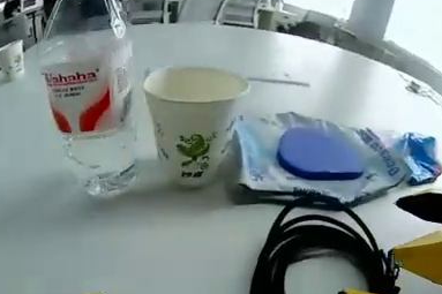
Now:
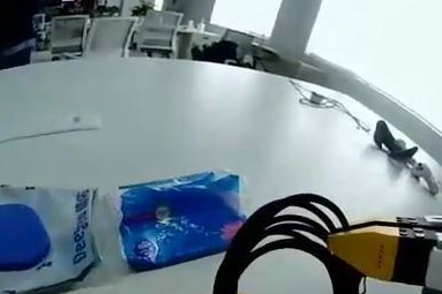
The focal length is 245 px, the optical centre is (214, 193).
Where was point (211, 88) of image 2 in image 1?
[350, 68]
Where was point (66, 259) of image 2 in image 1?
[382, 172]
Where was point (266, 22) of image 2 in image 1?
[343, 6]
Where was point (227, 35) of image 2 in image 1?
[309, 16]
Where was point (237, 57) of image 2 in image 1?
[320, 38]
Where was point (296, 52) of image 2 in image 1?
[375, 38]
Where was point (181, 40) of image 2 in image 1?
[260, 18]
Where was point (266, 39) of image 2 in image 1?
[345, 23]
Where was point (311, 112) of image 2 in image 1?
[413, 98]
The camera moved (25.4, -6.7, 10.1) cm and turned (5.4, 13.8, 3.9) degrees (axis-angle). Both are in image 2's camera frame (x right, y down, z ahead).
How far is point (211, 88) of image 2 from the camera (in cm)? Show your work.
Same point in image 1: (350, 68)
Lens distortion: too large to triangulate
Depth by eye ≈ 64.0 cm
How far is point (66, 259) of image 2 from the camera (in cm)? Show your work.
Same point in image 1: (382, 172)
Lens distortion: too large to triangulate
Depth by eye ≈ 17.2 cm
